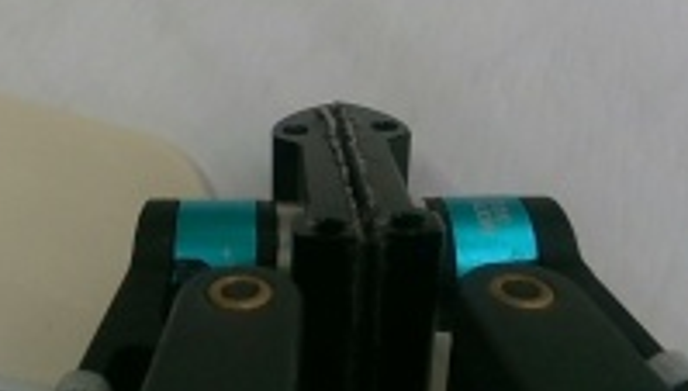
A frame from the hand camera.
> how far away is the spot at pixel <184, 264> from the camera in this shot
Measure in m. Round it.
0.09 m.
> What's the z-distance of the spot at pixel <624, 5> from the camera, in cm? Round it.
17 cm.
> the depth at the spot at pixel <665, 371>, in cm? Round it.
7 cm.
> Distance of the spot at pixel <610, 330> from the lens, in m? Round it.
0.07 m.
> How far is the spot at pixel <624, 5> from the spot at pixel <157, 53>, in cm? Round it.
10 cm.
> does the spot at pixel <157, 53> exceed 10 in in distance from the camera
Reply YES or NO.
NO.
